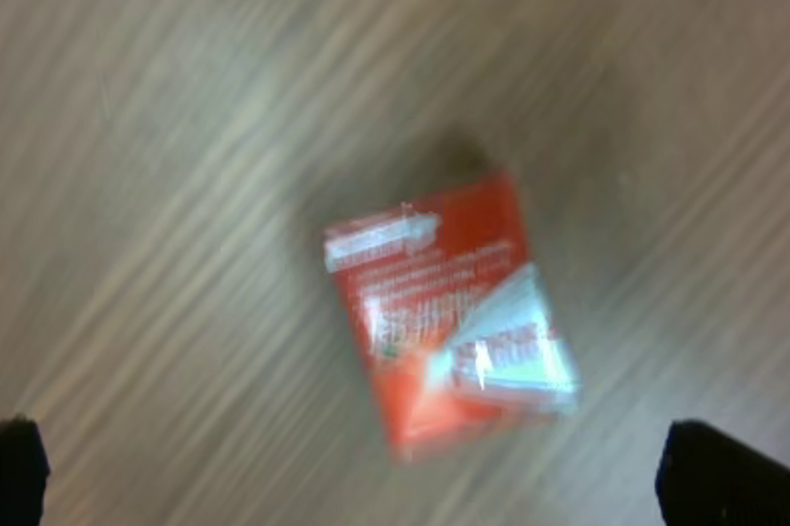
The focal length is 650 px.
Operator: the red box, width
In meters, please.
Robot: 0.067 metres.
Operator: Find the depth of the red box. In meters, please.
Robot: 0.227 metres.
